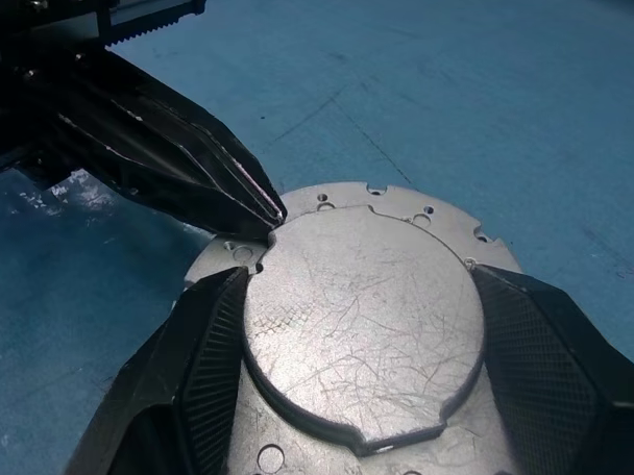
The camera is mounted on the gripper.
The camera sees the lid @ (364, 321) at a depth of 9.2 cm.
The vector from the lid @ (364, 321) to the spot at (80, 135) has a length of 8.1 cm.
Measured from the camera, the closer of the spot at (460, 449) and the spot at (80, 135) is the spot at (460, 449).
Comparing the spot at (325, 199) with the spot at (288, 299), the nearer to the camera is the spot at (288, 299).
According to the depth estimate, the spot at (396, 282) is 9.8 cm from the camera.
